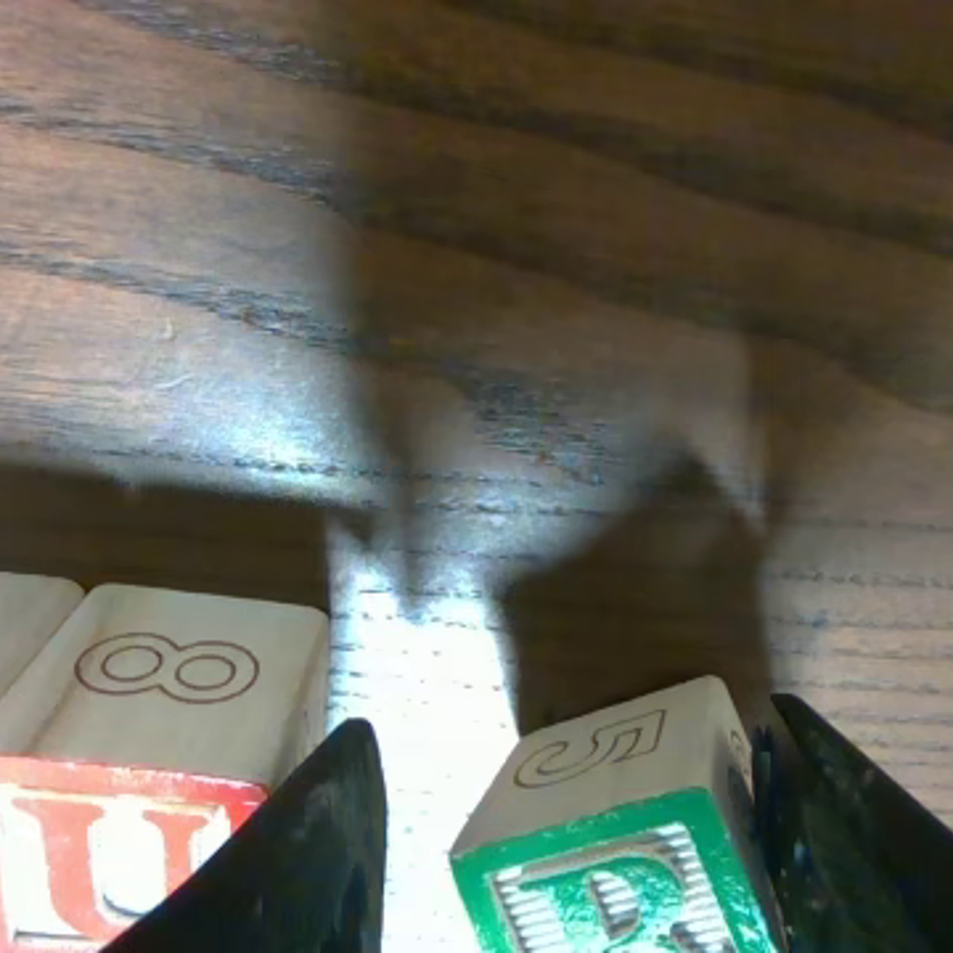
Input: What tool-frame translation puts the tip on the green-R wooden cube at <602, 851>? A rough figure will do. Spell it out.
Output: Six millimetres right, two millimetres down and seven millimetres back.
